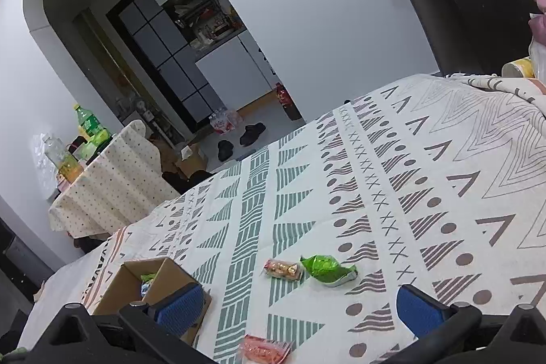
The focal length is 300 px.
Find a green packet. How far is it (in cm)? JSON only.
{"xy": [325, 268], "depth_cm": 30.8}
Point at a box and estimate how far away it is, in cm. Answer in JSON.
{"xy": [195, 161], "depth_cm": 219.0}
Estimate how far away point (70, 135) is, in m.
1.552
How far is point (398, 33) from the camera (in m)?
1.296
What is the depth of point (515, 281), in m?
0.207
